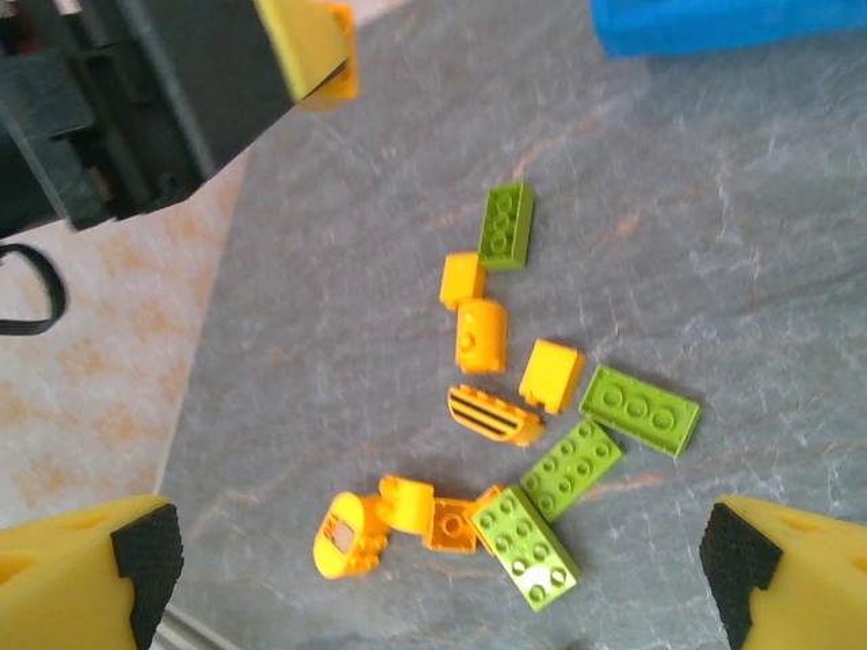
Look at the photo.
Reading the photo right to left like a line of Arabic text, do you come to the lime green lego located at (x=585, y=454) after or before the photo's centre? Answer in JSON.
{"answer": "before"}

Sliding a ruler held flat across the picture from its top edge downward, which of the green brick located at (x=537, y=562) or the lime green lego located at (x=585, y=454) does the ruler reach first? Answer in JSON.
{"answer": "the lime green lego"}

